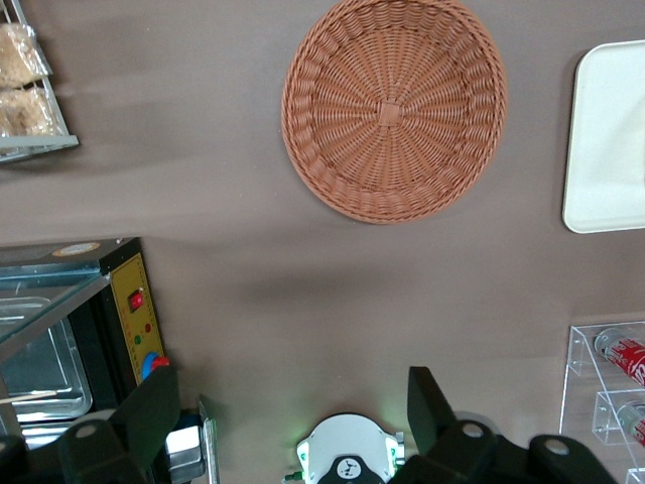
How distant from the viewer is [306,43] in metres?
0.48

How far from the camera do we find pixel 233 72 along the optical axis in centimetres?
54.6

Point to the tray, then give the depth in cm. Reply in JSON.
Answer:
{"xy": [609, 151], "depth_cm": 57.3}

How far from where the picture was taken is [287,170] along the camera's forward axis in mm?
587

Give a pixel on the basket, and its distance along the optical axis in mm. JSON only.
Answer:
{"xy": [394, 108], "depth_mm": 551}

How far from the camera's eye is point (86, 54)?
0.54 meters

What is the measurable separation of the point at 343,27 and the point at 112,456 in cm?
52.3

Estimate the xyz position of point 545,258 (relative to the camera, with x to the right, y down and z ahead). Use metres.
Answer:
(0.355, 0.018, 0.626)

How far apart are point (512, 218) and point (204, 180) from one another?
0.48 m

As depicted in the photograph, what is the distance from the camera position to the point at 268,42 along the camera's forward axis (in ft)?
1.75

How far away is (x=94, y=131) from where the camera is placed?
1.872 ft

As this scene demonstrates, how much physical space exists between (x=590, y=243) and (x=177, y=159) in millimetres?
655

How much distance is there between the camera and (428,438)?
11.8 centimetres

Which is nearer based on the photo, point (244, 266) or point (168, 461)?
point (244, 266)

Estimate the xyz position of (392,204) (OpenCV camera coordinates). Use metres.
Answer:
(0.098, -0.063, 0.569)

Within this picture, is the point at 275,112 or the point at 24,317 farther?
the point at 275,112

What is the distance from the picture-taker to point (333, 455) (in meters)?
0.63

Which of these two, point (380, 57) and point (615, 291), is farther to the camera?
point (615, 291)

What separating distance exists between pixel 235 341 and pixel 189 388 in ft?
0.43
